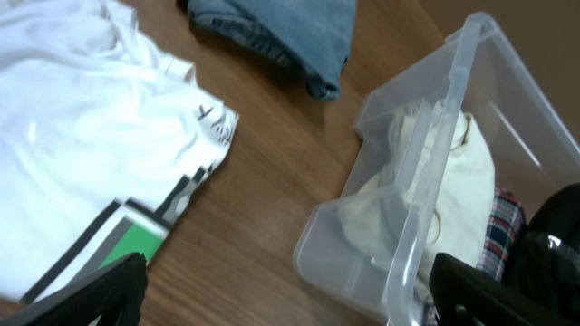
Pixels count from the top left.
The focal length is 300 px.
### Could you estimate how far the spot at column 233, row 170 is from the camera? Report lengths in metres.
0.254

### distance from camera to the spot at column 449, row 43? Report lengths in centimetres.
26.3

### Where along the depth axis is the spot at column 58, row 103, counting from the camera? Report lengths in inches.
6.9

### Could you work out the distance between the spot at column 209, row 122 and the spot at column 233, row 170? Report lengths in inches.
2.2

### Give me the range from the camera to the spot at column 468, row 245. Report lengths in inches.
10.6

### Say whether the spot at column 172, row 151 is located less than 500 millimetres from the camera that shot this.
Yes.

